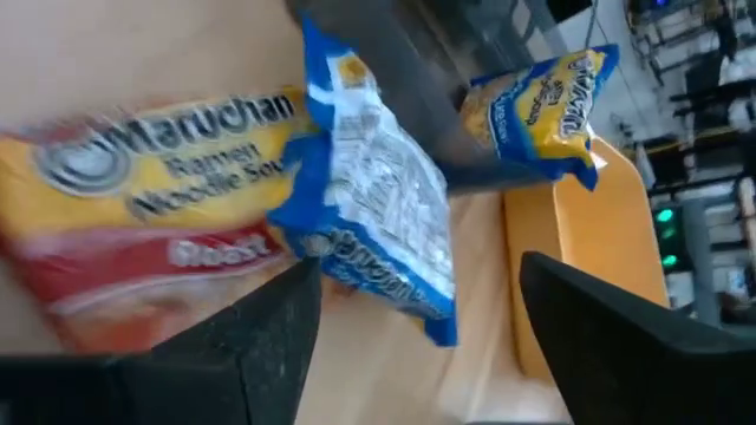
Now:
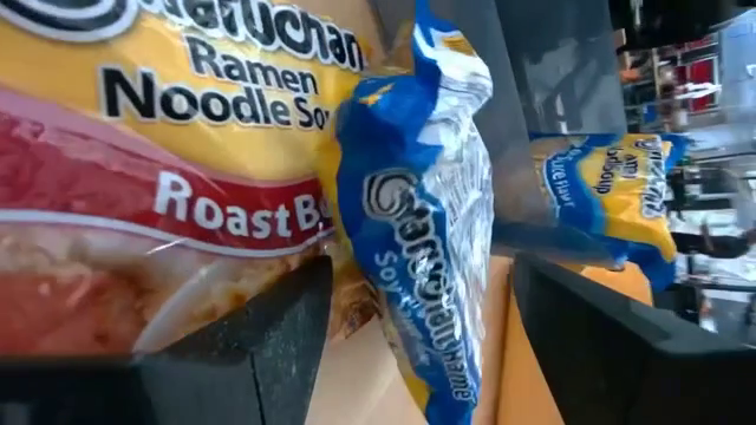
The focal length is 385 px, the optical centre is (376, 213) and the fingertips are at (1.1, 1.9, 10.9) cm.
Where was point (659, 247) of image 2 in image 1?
[581, 157]
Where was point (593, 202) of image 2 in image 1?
[523, 135]
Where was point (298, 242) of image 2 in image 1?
[276, 254]
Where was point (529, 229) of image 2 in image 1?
[479, 171]
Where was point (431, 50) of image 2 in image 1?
[328, 93]
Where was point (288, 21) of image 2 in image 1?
[227, 114]
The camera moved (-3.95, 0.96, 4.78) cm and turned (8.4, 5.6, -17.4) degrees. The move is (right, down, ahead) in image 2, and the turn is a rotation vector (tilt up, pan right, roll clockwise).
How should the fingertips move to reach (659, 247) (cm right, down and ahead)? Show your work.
Same point in image 1: (581, 157)
Lens distortion: small
Corrected for the turn = (581, 157) rotated by (-8.4, -5.6, 17.4) degrees = (534, 270)
Disparity in x = 534 - 659 = -125 px
Pixels from centre = 534 - 376 = 158 px
Depth = (focal length · move right - pixels from centre · move ahead) / disparity = (385 · (-3.95) - 158 · 4.78) / (-125) = (-1520.75 - 755.24) / (-125) = -2275.99 / (-125) = 18.2 cm
Right of the camera ≈ 13.6 cm
Down from the camera ≈ 1.6 cm
From the fingertips = (right, down, depth) - fingertips = (13.6, 1.6, 18.2) - (1.1, 1.9, 10.9) = (12.5, -0.3, 7.3) cm
Between the fingers? no
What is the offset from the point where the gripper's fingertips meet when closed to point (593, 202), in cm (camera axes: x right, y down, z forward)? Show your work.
Same point in image 1: (523, 135)
Lens distortion: small
Corrected for the turn = (523, 135) rotated by (-8.4, -5.6, 17.4) degrees = (488, 233)
Disparity in x = 488 - 593 = -105 px
Pixels from centre = 488 - 376 = 112 px
Depth = (focal length · move right - pixels from centre · move ahead) / disparity = (385 · (-3.95) - 112 · 4.78) / (-105) = (-1520.75 - 535.36) / (-105) = -2056.11 / (-105) = 19.6 cm
Right of the camera = (x - centre x) · depth / focal length = (593 - 376) · 19.6 / 385 = 11.0 cm
Down from the camera = (y - centre y) · depth / focal length = (202 - 213) · 19.6 / 385 = -0.6 cm
From the fingertips = (right, down, depth) - fingertips = (11.0, -0.6, 19.6) - (1.1, 1.9, 10.9) = (9.9, -2.5, 8.7) cm
Between the fingers? no
